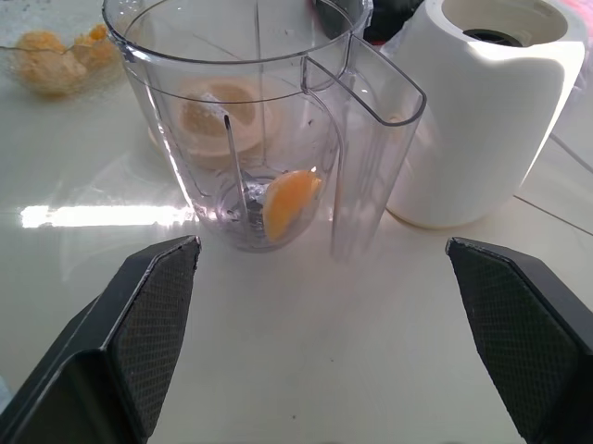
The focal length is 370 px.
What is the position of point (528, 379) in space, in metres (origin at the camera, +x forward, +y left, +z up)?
(0.067, -0.044, -0.029)

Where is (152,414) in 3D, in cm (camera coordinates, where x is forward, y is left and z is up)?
(6.8, 2.6, -3.6)

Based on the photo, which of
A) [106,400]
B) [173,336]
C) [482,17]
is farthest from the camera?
[482,17]

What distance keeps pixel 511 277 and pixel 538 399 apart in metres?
0.022

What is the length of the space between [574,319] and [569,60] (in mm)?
233

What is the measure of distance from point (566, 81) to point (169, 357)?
0.285 metres

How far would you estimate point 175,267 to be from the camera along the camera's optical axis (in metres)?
0.081

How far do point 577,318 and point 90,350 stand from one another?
3.09 inches

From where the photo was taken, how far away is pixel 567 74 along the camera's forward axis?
0.757 feet

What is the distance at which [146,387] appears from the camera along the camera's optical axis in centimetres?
6.6

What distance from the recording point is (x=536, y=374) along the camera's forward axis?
0.213ft

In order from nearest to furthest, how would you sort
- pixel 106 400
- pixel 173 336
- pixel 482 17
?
pixel 106 400
pixel 173 336
pixel 482 17

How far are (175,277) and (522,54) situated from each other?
0.756 ft

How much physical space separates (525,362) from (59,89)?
481 mm

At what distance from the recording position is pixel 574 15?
232 mm

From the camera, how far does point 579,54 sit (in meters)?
0.226

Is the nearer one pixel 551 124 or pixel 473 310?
pixel 473 310

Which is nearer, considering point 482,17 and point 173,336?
point 173,336

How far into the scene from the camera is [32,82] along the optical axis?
39.4cm

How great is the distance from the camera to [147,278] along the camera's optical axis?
6.9 centimetres

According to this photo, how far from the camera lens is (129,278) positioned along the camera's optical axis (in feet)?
0.225

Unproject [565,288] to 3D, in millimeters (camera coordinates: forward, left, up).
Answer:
(67, -51, -12)

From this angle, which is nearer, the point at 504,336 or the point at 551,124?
the point at 504,336
